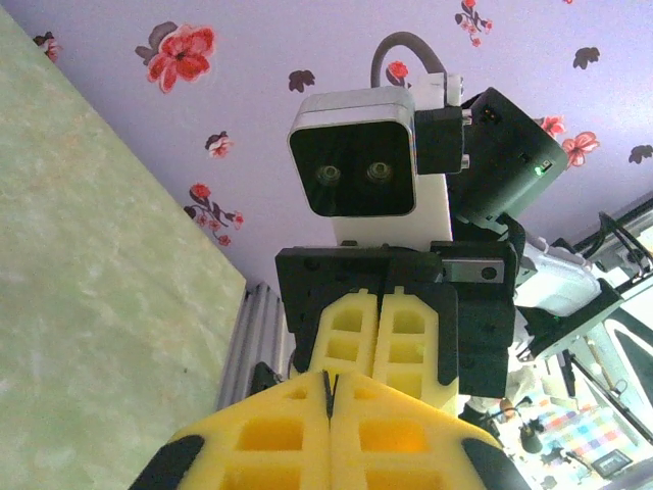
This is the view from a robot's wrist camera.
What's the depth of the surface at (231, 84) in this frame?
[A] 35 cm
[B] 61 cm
[B]

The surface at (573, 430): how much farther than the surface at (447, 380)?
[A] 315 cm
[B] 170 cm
[A]

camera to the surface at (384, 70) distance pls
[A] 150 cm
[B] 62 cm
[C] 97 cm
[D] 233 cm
[B]

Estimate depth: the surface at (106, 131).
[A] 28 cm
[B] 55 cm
[B]

